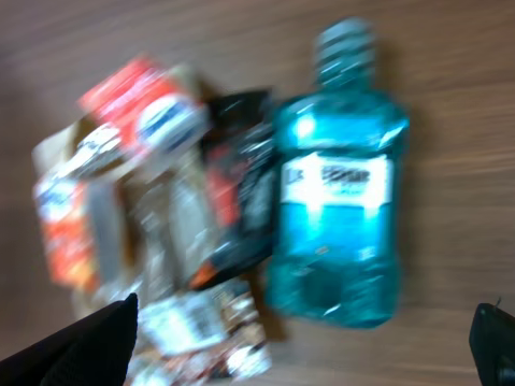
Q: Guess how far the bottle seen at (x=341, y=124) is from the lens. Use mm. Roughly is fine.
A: That's 192 millimeters.
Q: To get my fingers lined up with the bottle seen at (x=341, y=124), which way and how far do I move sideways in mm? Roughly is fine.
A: Approximately 20 millimeters to the right.
